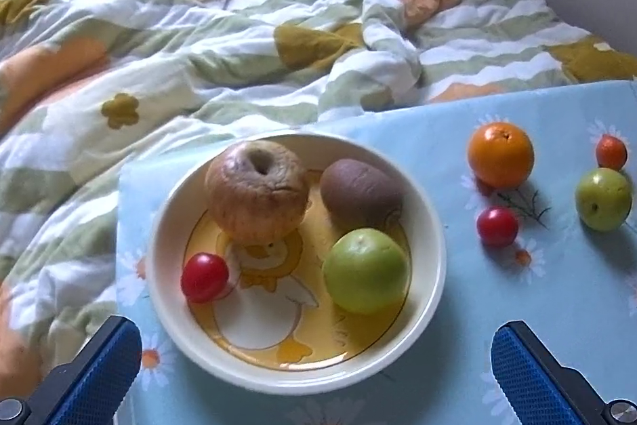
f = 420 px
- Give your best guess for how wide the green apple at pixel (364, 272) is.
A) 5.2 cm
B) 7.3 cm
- A
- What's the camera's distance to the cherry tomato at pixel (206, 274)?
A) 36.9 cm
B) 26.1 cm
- B
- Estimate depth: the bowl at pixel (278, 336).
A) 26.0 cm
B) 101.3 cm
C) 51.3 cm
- A
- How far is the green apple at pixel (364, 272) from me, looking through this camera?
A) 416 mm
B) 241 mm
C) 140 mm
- B
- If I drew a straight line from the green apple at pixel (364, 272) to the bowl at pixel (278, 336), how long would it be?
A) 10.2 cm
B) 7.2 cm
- B
